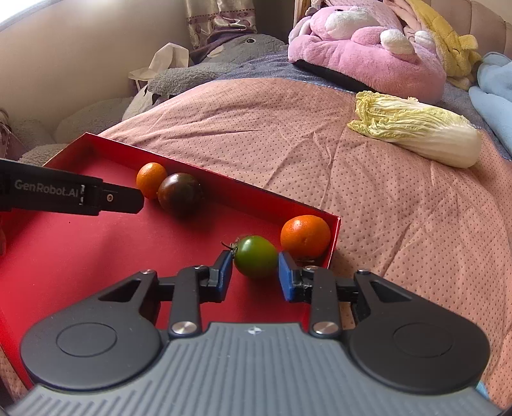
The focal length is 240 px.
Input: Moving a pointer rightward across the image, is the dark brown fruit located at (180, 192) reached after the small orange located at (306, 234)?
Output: No
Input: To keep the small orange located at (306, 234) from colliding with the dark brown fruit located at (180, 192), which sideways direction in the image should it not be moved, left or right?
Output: Left
